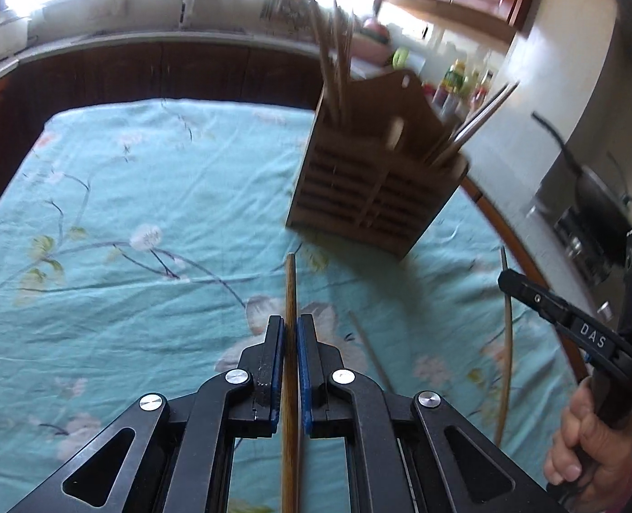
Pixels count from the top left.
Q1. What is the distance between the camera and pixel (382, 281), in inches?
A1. 11.0 in

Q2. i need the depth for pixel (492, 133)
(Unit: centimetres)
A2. 73.9 cm

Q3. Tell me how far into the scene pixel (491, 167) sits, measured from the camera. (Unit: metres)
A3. 0.583 m

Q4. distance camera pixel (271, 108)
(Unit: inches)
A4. 18.5 in

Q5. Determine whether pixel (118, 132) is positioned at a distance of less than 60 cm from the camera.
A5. Yes

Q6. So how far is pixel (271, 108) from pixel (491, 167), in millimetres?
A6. 543 mm

